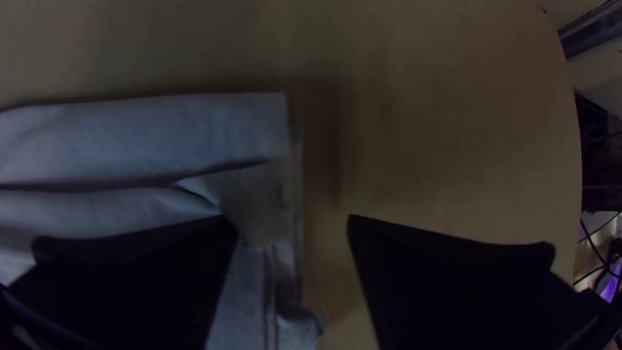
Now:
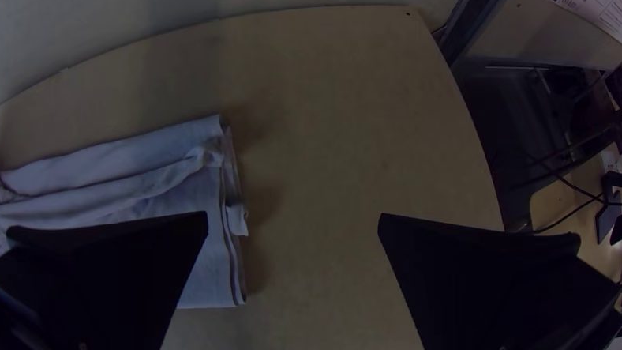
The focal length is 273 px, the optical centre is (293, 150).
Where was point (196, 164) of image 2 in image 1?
[211, 206]
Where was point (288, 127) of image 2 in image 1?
[417, 152]
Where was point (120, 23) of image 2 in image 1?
out of view
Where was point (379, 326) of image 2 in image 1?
out of view
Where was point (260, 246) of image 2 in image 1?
out of view
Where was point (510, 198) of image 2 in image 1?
hidden
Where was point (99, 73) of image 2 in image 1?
out of view
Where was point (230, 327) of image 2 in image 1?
out of view
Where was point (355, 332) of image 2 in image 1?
out of view
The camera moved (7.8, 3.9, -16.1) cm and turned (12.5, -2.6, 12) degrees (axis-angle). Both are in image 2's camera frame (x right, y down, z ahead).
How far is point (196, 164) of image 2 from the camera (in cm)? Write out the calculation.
In image 1: (211, 206)
Lens distortion: small
With the camera's turn undone = (211, 206) rotated by (-12.5, 2.6, -12) degrees = (239, 287)
Parallax in y = 287 - 164 = 123 px
Pixels from centre = 287 - 150 = 137 px
Depth = (focal length * move down - pixels from centre * move ahead) / parallax = (273 * 3.9 - 137 * (-16.1)) / 123 = (1064.7 - (-2205.7)) / 123 = 3270.4 / 123 = 26.6 cm
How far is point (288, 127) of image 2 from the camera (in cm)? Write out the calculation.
In image 1: (417, 152)
Lens distortion: too large to triangulate
Depth ≈ 28.8 cm
